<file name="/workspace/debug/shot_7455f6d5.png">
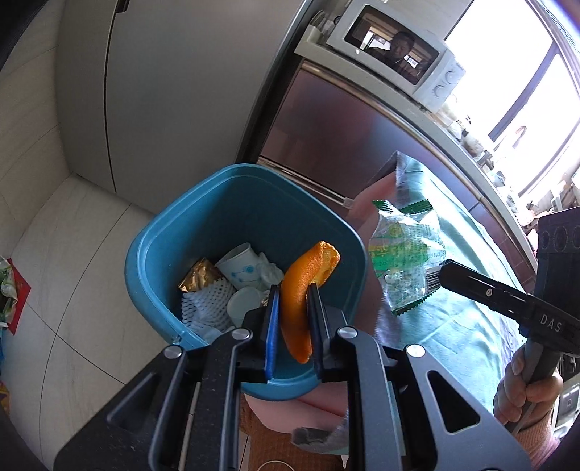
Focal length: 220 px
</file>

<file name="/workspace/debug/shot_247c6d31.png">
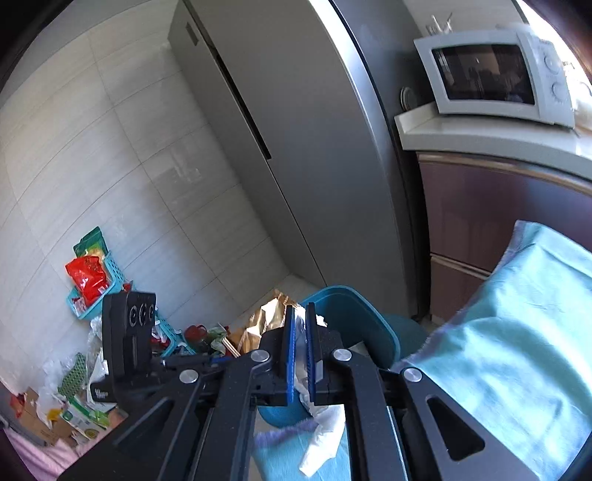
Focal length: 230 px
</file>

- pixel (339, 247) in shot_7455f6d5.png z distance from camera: 0.262 m.
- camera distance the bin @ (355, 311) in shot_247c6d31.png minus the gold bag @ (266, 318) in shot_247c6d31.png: 0.123 m.
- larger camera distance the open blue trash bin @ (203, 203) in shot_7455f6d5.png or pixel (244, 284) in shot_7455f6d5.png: Pixel (244, 284) in shot_7455f6d5.png.
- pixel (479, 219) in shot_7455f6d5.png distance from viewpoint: 0.641 m.
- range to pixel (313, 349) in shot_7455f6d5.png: 0.079 m.
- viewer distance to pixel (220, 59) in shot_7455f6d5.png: 0.365 m.
